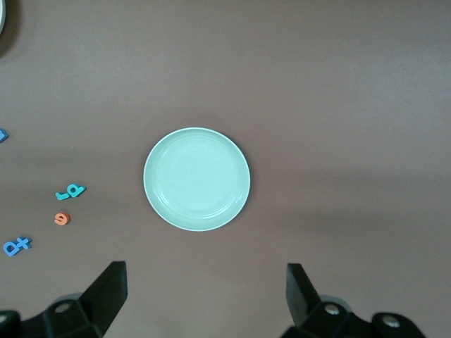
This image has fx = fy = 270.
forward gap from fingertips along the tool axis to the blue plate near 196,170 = 14 in
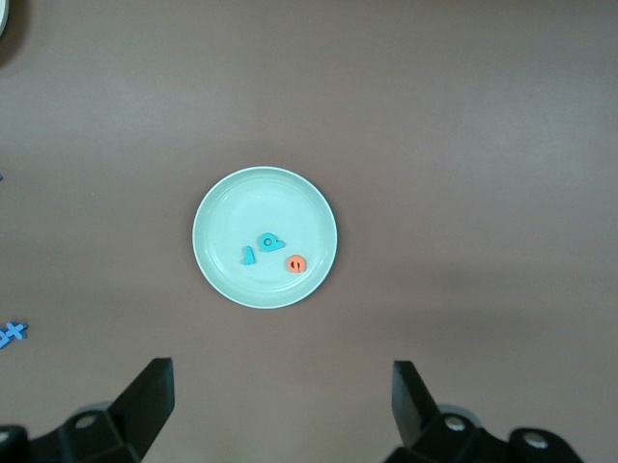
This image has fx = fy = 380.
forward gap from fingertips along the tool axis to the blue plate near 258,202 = 15 in
